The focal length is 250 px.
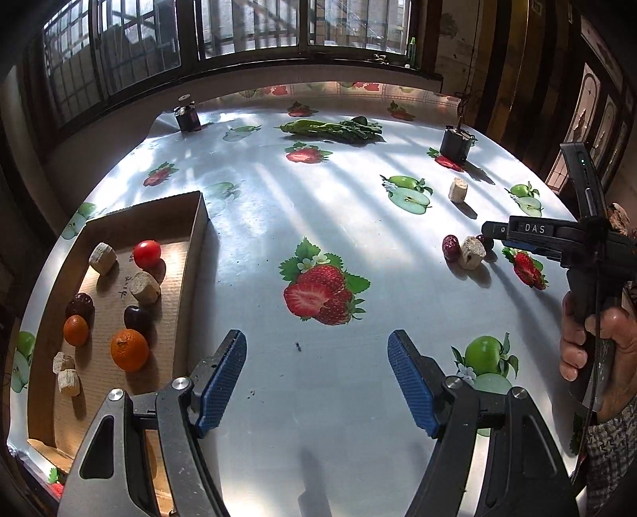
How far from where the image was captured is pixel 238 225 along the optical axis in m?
0.262

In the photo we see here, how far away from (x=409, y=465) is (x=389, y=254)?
7.58 inches

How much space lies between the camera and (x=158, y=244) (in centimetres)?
21.7

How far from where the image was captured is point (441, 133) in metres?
0.488

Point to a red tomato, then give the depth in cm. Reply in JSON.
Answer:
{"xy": [146, 253], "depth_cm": 20.4}

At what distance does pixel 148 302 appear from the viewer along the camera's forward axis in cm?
18.7

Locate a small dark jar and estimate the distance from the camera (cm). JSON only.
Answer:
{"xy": [187, 115], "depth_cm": 46.9}

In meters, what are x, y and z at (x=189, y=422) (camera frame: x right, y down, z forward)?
(-0.040, 0.048, 0.058)

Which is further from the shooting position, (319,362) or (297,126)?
(297,126)

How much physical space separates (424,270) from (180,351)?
0.744ft

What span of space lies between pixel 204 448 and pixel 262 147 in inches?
17.18

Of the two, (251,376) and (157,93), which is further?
(157,93)

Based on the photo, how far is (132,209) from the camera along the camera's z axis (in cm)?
23.3

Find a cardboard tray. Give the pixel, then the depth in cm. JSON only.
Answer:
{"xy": [199, 223], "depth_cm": 23.1}

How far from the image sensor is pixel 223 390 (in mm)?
80

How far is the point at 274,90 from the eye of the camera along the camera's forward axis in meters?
0.525

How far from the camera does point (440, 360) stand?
0.170 meters

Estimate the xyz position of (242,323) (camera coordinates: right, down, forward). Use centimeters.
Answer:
(-6.1, 4.6, 19.0)

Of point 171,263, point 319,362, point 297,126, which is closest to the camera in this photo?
point 319,362

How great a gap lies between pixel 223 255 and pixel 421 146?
1.404 ft
